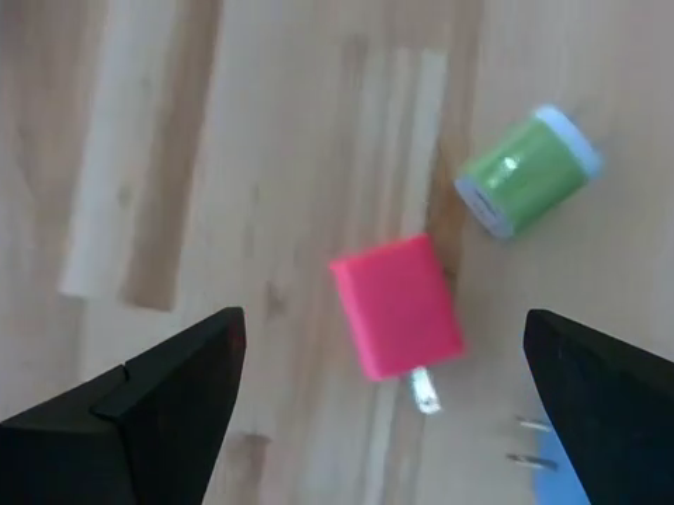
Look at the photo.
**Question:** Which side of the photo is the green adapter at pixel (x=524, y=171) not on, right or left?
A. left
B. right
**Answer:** A

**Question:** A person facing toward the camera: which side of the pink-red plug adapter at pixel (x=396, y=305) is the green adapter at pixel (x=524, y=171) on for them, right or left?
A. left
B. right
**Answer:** A

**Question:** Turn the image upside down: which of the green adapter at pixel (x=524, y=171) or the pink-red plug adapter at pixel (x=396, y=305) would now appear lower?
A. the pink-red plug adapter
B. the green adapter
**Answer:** B

